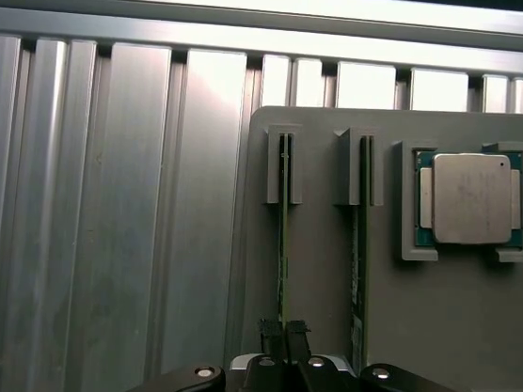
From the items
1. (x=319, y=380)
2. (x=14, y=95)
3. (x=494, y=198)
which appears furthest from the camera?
(x=14, y=95)

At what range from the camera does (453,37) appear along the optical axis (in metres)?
0.199

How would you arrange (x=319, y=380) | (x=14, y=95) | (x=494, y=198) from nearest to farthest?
(x=319, y=380), (x=494, y=198), (x=14, y=95)

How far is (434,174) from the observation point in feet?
0.566

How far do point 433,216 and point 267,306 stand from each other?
0.090 metres

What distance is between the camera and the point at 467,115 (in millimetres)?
188

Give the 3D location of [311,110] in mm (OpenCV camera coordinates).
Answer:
(25, -44, 188)

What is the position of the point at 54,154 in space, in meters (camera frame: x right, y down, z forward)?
(-0.107, -0.022, 0.192)

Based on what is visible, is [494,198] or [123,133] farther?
[123,133]

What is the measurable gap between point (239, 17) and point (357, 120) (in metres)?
0.084

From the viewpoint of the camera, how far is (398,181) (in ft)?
0.586

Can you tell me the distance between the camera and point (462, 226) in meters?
0.171

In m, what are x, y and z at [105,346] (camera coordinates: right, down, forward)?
(-0.079, 0.076, 0.189)

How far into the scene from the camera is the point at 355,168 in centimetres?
16.4

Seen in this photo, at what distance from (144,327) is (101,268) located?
3.8cm

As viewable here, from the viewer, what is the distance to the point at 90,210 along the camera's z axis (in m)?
0.192

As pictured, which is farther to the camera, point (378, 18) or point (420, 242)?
point (378, 18)

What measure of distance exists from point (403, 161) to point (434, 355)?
9.8 centimetres

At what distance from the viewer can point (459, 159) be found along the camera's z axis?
6.78 inches

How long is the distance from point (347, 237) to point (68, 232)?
142 millimetres

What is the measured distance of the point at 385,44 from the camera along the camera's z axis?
196 mm

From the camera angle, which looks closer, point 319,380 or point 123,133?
point 319,380

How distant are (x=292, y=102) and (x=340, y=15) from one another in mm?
54
